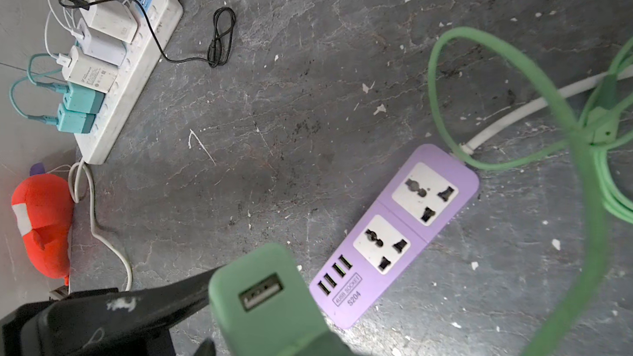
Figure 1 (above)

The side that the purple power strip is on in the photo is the right.
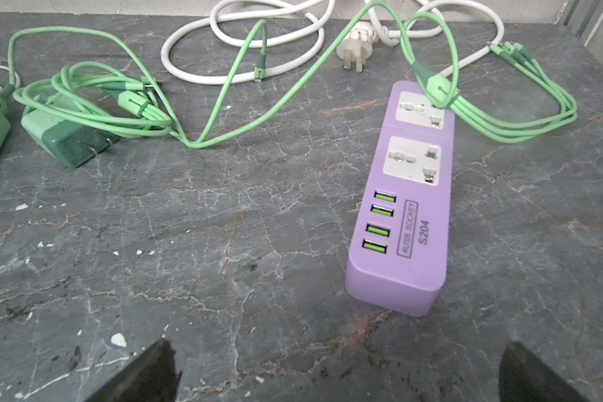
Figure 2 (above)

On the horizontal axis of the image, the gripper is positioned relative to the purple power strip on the left.
